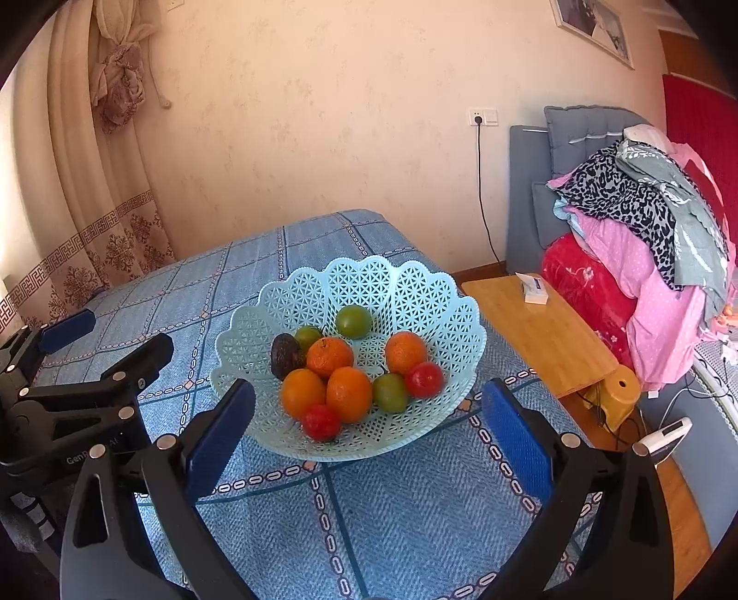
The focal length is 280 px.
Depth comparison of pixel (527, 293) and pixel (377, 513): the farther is pixel (527, 293).
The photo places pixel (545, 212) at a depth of 1110 mm.
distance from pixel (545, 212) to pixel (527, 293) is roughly 519 mm
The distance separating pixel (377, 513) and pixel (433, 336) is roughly 155 mm.
